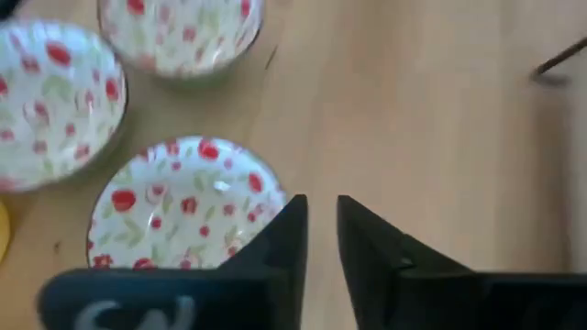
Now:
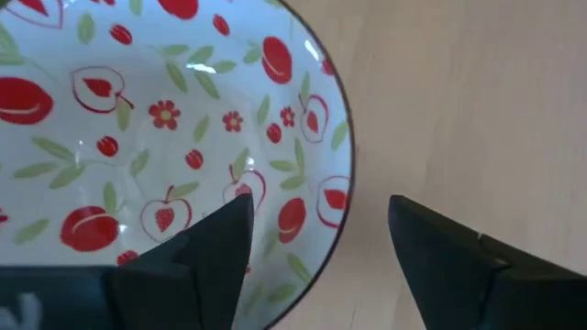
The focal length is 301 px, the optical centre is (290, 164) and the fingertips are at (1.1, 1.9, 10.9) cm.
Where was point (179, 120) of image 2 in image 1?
[197, 208]
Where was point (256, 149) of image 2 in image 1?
[241, 226]
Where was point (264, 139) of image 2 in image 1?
[246, 220]
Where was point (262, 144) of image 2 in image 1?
[245, 223]
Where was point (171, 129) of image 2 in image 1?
[192, 213]
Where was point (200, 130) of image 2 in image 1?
[209, 214]
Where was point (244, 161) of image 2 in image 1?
[233, 233]
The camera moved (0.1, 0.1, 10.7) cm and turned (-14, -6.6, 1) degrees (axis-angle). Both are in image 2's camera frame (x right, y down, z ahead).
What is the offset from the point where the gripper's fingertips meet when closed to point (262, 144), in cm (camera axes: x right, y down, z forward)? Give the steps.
In image 1: (245, 223)
Lens distortion: small, but the shift is too small to rely on once the turn is undone
Estimated depth ≈ 15.4 cm
Right of the camera = (x − centre x) × depth ÷ focal length = (262 − 290) × 15.4 ÷ 301 = -1.4 cm
Down from the camera = (y − centre y) × depth ÷ focal length = (144 − 164) × 15.4 ÷ 301 = -1.0 cm
From the fingertips = (right, down, depth) − fingertips = (-1.4, -1.0, 15.4) − (1.1, 1.9, 10.9) = (-2.5, -2.9, 4.5) cm
If I closed now, would that point be between the fingertips? no
